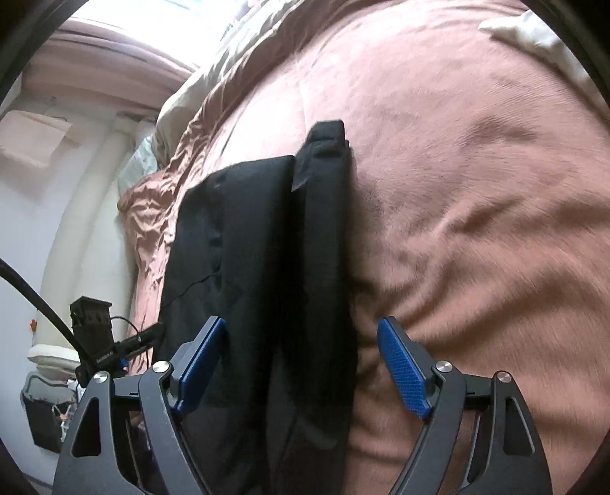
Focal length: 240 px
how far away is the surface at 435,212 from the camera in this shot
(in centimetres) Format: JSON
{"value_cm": 12}

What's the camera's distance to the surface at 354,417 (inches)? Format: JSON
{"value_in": 5}

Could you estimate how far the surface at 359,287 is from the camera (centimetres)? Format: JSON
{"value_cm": 15}

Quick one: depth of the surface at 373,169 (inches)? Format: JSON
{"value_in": 7}

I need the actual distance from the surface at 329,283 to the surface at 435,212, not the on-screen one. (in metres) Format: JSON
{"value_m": 0.07}

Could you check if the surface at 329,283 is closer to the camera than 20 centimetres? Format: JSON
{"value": true}

